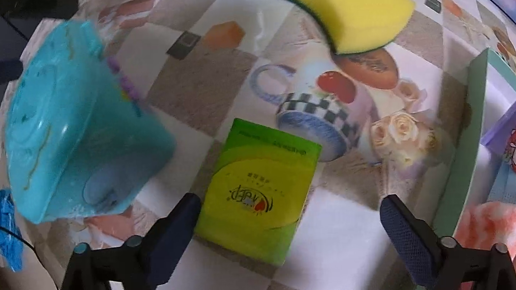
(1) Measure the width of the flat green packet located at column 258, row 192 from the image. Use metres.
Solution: 0.047 m
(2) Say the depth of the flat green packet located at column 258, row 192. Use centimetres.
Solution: 9.7 cm
